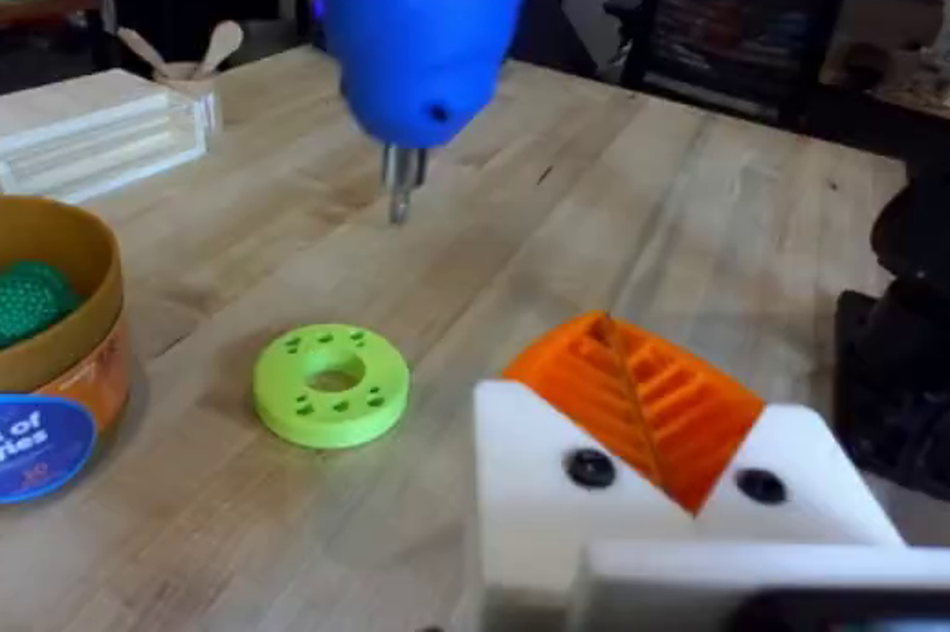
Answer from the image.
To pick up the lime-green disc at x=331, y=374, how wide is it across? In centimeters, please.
Somewhere near 8.6 cm.

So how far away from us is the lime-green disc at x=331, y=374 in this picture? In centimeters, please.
The lime-green disc at x=331, y=374 sits about 39.7 cm away.

